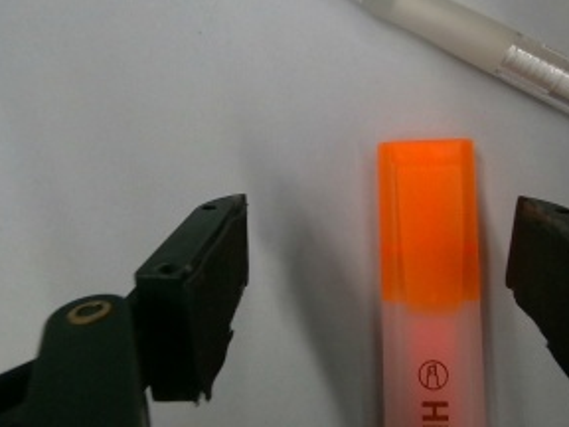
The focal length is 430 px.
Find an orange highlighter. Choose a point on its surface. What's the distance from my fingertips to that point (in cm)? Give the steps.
Where the fingertips would meet: pixel (369, 215), depth ≈ 11.2 cm
Orange highlighter: pixel (433, 358), depth ≈ 10.0 cm
Forward = object depth − fingertip depth = 10.0 − 11.2 = -1.2 cm
Right of the fingertips ≈ 1.4 cm
Down from the fingertips ≈ 3.3 cm
Straight-line distance = √(forward² + right² + down²) = √((-1.2)² + 1.4² + 3.3²) = 3.8 cm
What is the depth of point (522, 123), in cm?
11.1
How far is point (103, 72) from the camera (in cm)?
11.9
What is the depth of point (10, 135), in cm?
12.0
